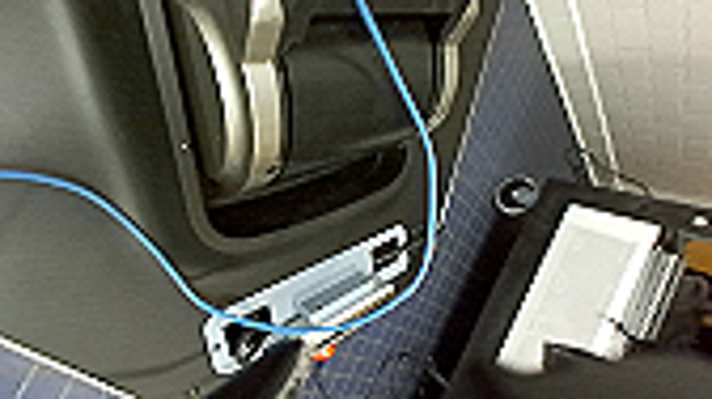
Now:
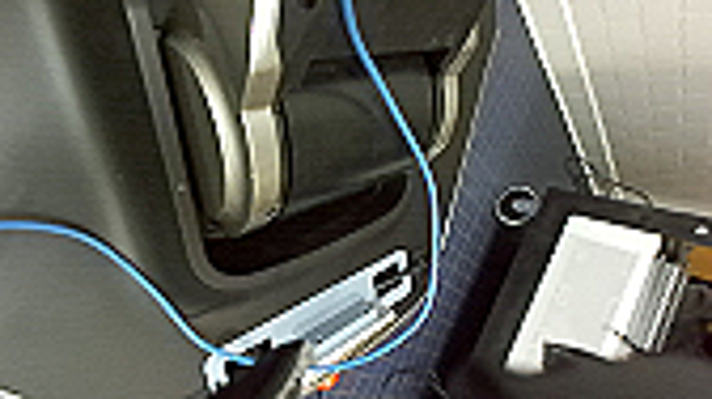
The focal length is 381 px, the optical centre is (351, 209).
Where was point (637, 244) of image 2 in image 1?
[634, 234]
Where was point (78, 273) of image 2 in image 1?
[80, 227]
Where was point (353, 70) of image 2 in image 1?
[354, 29]
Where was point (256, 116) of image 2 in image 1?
[256, 70]
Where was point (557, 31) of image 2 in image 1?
[561, 19]
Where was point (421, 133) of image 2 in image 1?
[421, 100]
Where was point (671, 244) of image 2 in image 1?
[669, 235]
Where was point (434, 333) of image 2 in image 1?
[430, 320]
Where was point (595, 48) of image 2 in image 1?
[599, 40]
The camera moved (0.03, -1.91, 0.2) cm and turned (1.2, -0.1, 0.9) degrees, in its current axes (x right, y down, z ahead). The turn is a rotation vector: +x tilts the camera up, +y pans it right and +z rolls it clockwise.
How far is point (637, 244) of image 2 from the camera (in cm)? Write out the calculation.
In image 1: (634, 234)
Lens distortion: small
Without the rotation = (634, 234) rotated by (-1.2, 0.1, -0.9) degrees = (636, 238)
Parallax in y = 238 - 244 = -6 px, too small to triangulate
Depth by eye ~ 96.2 cm
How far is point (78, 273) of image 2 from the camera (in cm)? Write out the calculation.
In image 1: (80, 227)
Lens distortion: small
Without the rotation = (80, 227) rotated by (-1.2, 0.1, -0.9) degrees = (81, 239)
Parallax in y = 239 - 273 = -34 px
Pixels from centre = 239 - 209 = 30 px
Depth = (focal length * move down - pixels from centre * move ahead) / parallax = (381 * (-1.91) - 30 * 0.2) / (-34) = (-727.71 - 6) / (-34) = -733.71 / (-34) = 21.6 cm
